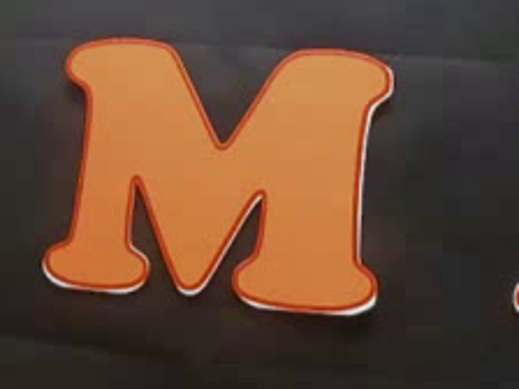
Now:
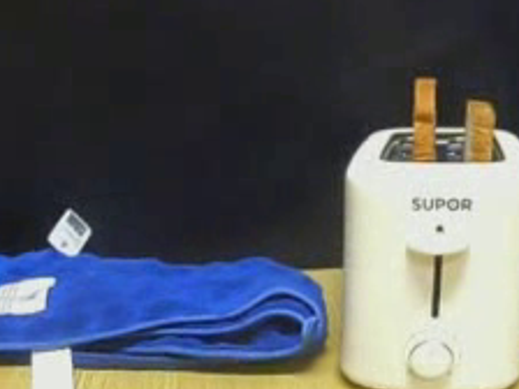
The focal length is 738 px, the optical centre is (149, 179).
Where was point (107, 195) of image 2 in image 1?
out of view
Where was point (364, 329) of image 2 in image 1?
out of view
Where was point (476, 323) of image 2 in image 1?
out of view
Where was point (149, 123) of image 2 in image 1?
out of view
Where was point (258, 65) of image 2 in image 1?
out of view
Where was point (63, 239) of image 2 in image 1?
out of view
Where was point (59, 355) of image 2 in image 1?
out of view
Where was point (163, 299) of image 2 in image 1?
out of view
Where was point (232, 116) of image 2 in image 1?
out of view
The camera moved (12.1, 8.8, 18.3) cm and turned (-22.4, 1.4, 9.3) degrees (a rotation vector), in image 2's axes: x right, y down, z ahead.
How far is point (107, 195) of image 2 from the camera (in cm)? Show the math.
Match in image 1: out of view, so can't triangulate
Depth by eye ≈ 66.7 cm
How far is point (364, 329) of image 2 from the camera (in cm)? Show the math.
Match in image 1: out of view, so can't triangulate
Depth by eye ≈ 44.5 cm
